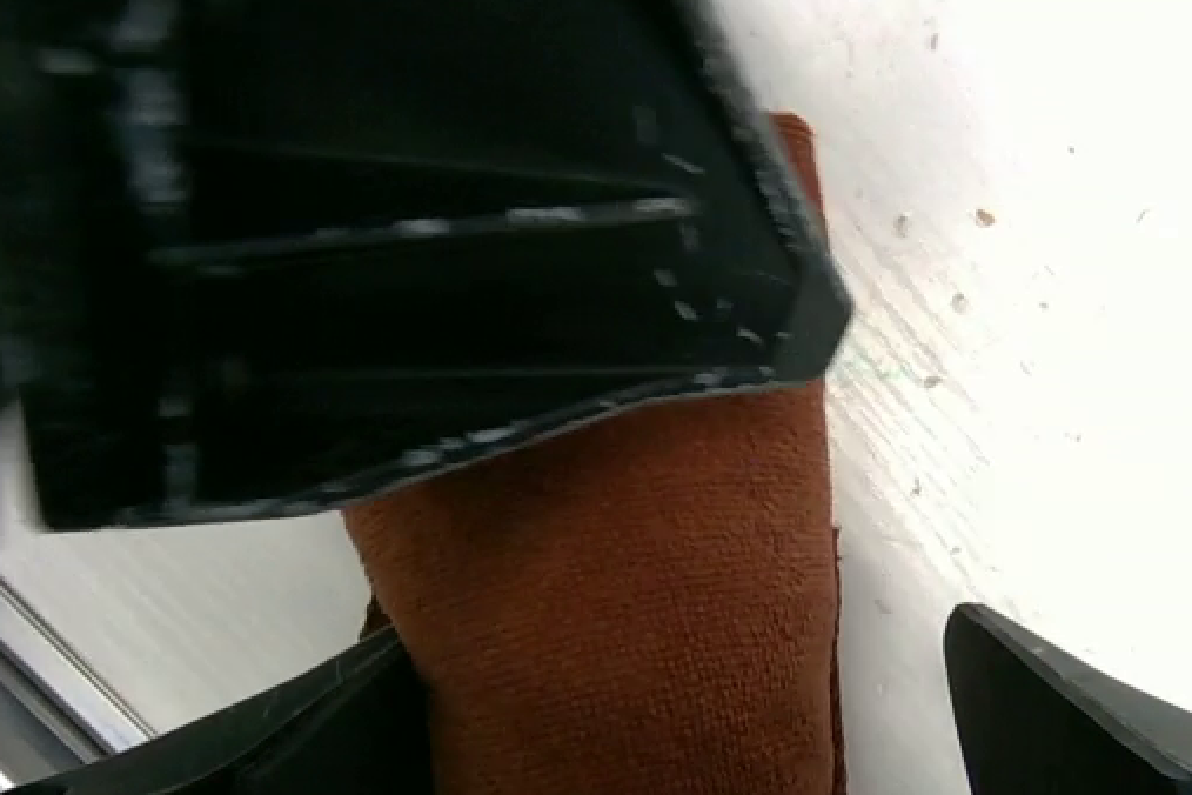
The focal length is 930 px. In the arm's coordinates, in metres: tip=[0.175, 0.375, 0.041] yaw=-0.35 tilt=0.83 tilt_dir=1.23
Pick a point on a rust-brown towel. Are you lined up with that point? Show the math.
Rust-brown towel: at (612, 596)
Spot straight below the gripper: (703, 627)
Gap right in the image ≈ -0.011 m
Gap up in the image ≈ 0.009 m
Image right, in the arm's axes = (cos(yaw), sin(yaw)) = (cos(-0.35), sin(-0.35)) = (0.939, -0.343)
Image up, in the arm's axes = (-sin(yaw), cos(yaw)) = (0.343, 0.939)
Move = gap right * image right + gap up * image up = -0.011 * (0.939, -0.343) + 0.009 * (0.343, 0.939) = (-0.007, 0.012) m
New position = tip + move = (0.175, 0.375) + (-0.007, 0.012) = (0.168, 0.387) m
Distance to move = sqrt((-0.007)^2 + 0.012^2) = 0.014 m
Lined up (within 0.02 m)? 0.014 < 0.02, so yes
